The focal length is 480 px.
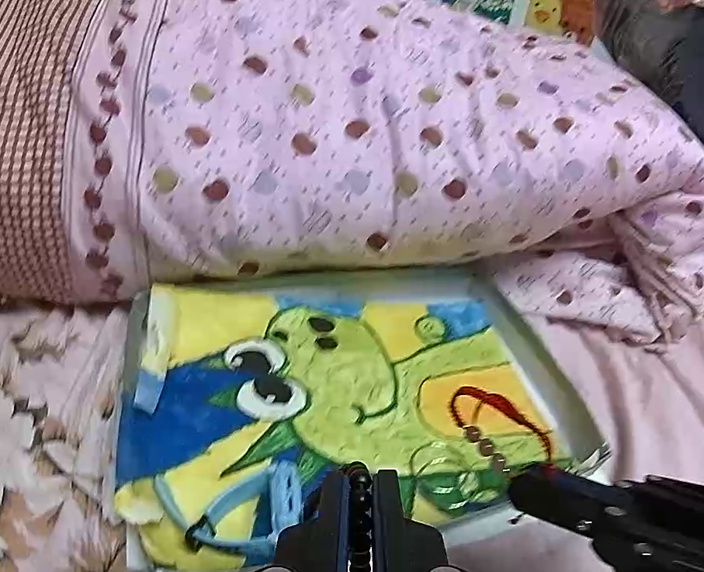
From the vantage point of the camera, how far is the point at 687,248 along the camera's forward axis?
0.439m

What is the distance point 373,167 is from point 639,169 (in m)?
0.255

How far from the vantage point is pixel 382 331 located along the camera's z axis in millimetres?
443

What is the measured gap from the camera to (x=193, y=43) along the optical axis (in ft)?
1.161

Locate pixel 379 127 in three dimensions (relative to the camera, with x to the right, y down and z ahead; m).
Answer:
(0.022, -0.131, 0.376)

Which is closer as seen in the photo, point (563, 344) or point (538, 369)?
point (538, 369)

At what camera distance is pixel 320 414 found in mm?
357

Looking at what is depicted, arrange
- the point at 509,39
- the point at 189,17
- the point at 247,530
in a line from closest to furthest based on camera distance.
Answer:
the point at 247,530 < the point at 189,17 < the point at 509,39

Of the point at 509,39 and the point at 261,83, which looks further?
the point at 509,39

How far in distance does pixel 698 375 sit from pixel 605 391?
0.499ft

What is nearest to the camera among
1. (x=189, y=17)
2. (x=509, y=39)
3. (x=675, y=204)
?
(x=189, y=17)

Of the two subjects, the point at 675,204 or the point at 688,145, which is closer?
the point at 688,145

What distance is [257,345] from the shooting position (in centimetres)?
40.3

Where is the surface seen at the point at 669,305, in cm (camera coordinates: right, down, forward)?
(36.9, 0.8, 46.8)

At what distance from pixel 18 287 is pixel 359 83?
34.9cm

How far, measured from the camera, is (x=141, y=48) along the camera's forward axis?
0.334 m

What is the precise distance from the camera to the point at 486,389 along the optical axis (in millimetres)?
407

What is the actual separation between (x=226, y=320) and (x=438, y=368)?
193mm

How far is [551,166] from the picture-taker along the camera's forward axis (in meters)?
0.376

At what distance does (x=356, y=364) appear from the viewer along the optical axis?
15.97 inches

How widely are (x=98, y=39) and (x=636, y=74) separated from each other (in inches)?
30.02

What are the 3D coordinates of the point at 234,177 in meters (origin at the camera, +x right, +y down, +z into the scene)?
(-0.089, -0.085, 0.352)

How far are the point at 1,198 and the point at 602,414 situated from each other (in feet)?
1.850
